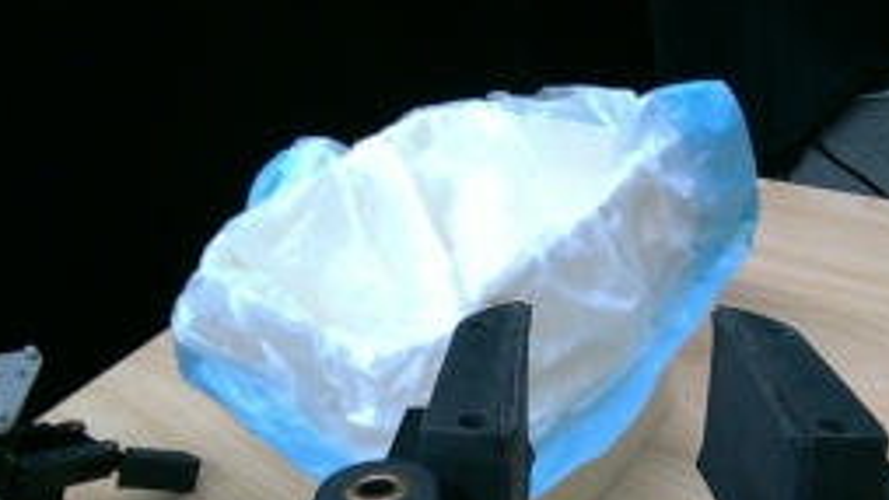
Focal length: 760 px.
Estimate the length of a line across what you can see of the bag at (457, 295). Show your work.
Physical size ≈ 23.1 cm
Opposite edges: (175, 309), (724, 283)
Size in the image = √((724 − 175)² + (309 − 283)²) = 550 px
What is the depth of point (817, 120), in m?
1.764
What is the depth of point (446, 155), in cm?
40.9
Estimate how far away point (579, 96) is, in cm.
34.3
